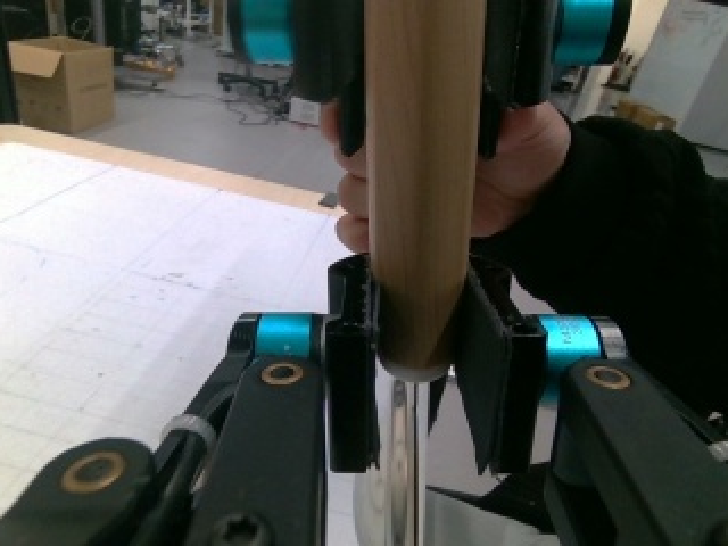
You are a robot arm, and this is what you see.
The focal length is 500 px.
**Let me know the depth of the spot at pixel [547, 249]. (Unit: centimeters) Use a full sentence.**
In this image, the depth of the spot at pixel [547, 249] is roughly 23.0 cm.

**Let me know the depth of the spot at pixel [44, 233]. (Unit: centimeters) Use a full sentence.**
In this image, the depth of the spot at pixel [44, 233] is roughly 41.7 cm.

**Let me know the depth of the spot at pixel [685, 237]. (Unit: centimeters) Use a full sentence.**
In this image, the depth of the spot at pixel [685, 237] is roughly 22.7 cm.

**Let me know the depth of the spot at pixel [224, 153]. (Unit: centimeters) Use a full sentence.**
In this image, the depth of the spot at pixel [224, 153] is roughly 255.9 cm.

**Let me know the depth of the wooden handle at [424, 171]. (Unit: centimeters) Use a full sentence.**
In this image, the depth of the wooden handle at [424, 171] is roughly 8.3 cm.

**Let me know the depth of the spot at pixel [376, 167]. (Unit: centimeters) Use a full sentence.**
In this image, the depth of the spot at pixel [376, 167] is roughly 8.6 cm.

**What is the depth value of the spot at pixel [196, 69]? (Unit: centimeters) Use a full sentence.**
From the lens, the spot at pixel [196, 69] is about 416.9 cm away.

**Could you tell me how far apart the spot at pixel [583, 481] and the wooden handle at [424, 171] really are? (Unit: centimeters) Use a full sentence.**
The estimated distance from the wooden handle at [424, 171] to the spot at pixel [583, 481] is 5.4 cm.

